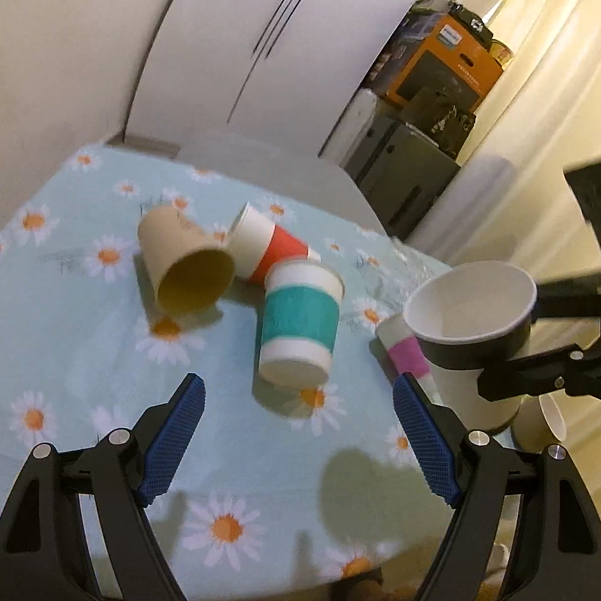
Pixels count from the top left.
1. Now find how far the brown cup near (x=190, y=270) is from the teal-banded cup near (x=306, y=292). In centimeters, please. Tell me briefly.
Estimated: 10.0cm.
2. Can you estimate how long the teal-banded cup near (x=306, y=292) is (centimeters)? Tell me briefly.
Roughly 10.6cm.
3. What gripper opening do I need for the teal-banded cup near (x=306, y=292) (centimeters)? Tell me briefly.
5.8cm or so.
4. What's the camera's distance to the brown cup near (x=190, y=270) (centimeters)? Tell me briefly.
24.3cm from the camera.
